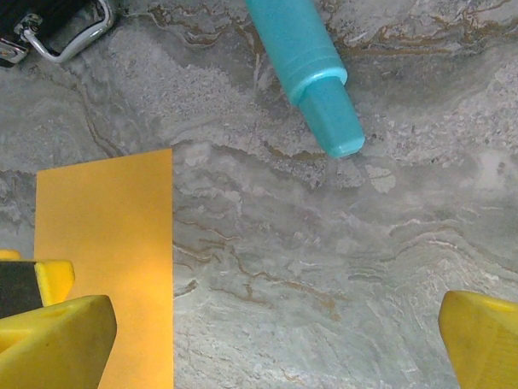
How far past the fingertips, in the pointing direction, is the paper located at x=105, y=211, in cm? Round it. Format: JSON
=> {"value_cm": 17}
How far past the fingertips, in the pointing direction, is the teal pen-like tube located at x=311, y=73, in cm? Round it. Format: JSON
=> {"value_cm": 9}
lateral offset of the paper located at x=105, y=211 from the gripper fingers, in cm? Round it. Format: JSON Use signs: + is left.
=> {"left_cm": 14}
